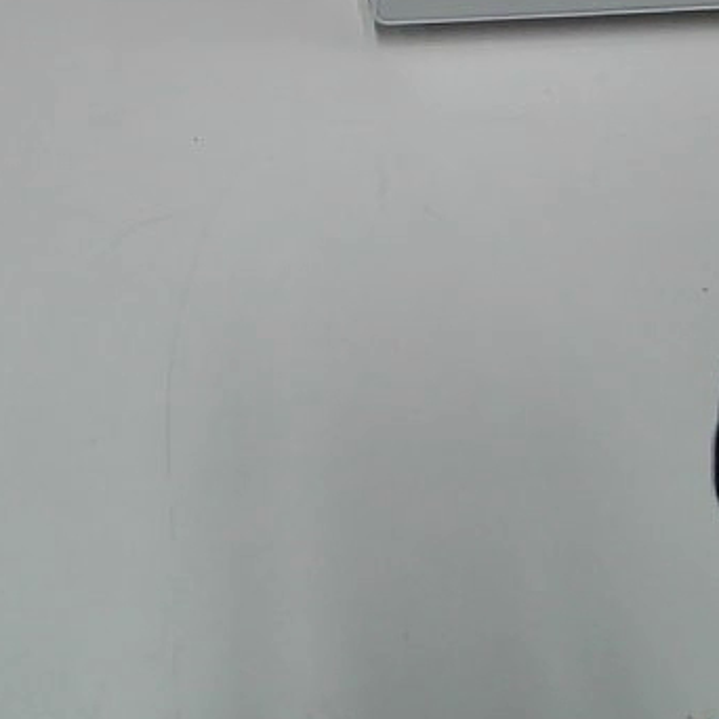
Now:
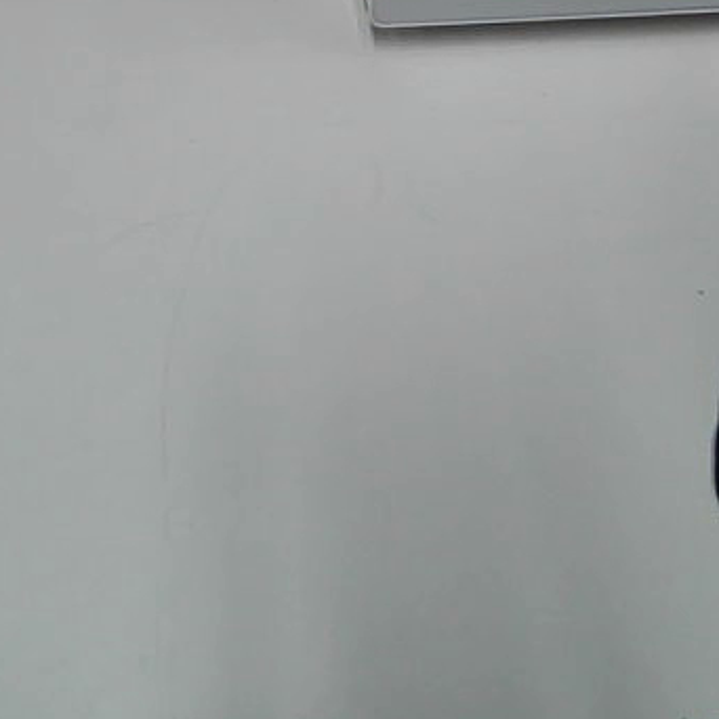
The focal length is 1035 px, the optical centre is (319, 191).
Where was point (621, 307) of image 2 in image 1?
[625, 306]
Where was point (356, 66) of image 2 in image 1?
[360, 63]
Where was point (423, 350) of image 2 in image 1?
[427, 348]
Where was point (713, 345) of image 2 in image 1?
[718, 344]
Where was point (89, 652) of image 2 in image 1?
[92, 651]
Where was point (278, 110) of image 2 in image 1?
[282, 108]
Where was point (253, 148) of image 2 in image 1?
[256, 146]
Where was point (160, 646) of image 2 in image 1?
[163, 645]
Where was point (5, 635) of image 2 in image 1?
[8, 634]
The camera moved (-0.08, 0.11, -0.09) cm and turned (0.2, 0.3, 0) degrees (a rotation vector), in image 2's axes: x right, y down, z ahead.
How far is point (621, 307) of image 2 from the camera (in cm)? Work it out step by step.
Same point in image 1: (625, 306)
Lens distortion: small
With the camera's turn undone = (625, 306) rotated by (-0.2, -0.3, 0) degrees = (619, 309)
Parallax in x = 619 - 621 = -2 px, too small to triangulate
Estimated depth ≈ 41.6 cm
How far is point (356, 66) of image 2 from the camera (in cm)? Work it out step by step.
Same point in image 1: (360, 63)
Lens distortion: small
With the camera's turn undone = (360, 63) rotated by (-0.2, -0.3, 0) degrees = (355, 67)
Parallax in x = 355 - 356 = -1 px, too small to triangulate
Estimated depth ≈ 52.2 cm
